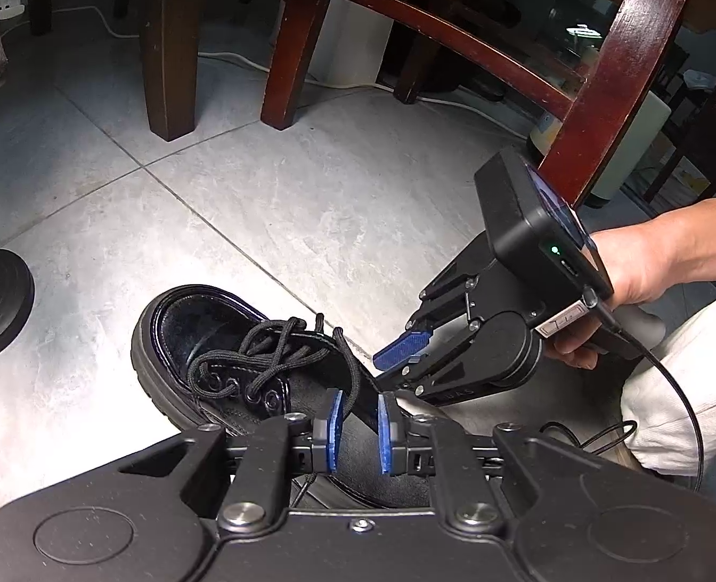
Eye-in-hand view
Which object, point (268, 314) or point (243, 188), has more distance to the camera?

Point (243, 188).

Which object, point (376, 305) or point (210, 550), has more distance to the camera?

Point (376, 305).

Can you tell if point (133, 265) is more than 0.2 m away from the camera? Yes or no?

Yes.

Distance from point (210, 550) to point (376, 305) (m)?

0.326 m.

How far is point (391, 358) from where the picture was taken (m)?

0.293 m.

